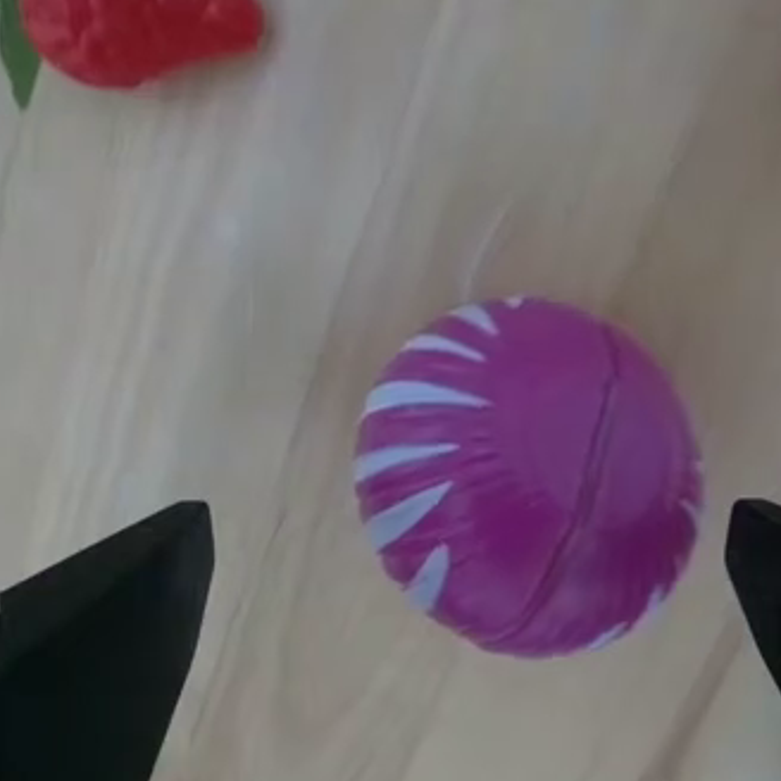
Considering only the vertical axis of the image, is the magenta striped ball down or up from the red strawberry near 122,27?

down

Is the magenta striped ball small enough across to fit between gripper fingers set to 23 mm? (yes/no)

No.

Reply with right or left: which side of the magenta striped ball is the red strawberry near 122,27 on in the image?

left

